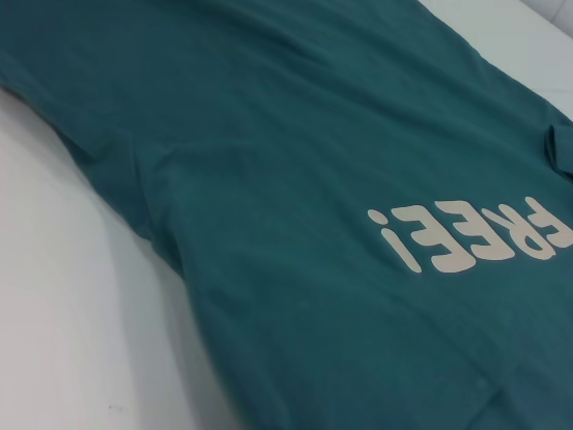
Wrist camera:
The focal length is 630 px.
Query: What's the additional depth of the shirt near (x=305, y=121) compared with pixel (x=97, y=425)? Answer in a sentence.
Result: The depth gap between pixel (x=97, y=425) and the farther shirt near (x=305, y=121) is 20.8 cm.
Query: What's the distance to pixel (x=564, y=402) from the camera position? Answer in a sentence.
Result: Measured from the camera, pixel (x=564, y=402) is 30.0 cm away.
Query: What distance separates pixel (x=420, y=121) from the camera? Answer in a sentence.
Result: Relative to the camera, pixel (x=420, y=121) sits at a depth of 48.1 cm.
Query: Camera distance of pixel (x=182, y=55)? Answer in a sentence.
Result: The distance between the camera and pixel (x=182, y=55) comes out to 42.6 cm.
Query: Pixel (x=378, y=153) closer than pixel (x=98, y=180)? (yes/no)
Result: no
Query: Range to pixel (x=62, y=250)? Answer in a sentence.
Result: Measured from the camera, pixel (x=62, y=250) is 26.4 cm away.
